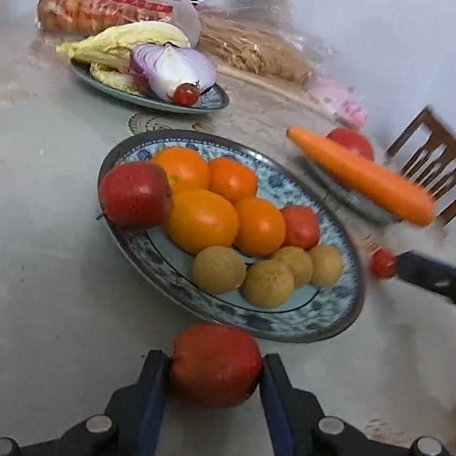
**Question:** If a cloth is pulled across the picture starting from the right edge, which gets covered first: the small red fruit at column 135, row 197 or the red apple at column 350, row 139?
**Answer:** The red apple

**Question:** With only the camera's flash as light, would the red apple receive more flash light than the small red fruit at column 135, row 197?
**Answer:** No

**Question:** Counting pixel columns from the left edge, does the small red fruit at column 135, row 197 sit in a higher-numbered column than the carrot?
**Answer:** No

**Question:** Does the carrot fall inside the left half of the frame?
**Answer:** No

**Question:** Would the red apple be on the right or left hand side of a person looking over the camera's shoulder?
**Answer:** Right

